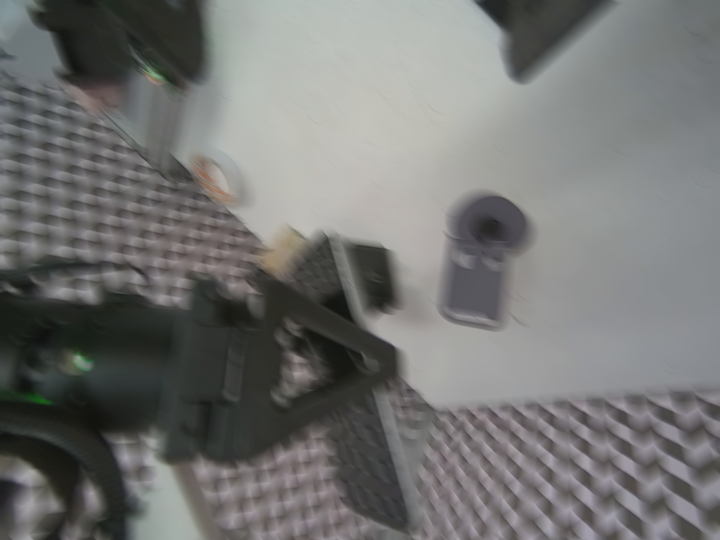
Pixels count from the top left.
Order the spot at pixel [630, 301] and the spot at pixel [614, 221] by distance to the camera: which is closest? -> spot at pixel [614, 221]
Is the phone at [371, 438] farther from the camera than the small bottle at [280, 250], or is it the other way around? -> small bottle
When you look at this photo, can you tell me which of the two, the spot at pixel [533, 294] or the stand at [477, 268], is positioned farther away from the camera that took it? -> spot at pixel [533, 294]
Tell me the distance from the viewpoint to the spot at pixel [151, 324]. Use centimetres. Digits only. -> 14.9
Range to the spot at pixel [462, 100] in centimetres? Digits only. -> 29.9
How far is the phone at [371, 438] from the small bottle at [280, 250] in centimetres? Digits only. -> 37.7
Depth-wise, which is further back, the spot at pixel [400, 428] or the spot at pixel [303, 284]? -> spot at pixel [303, 284]
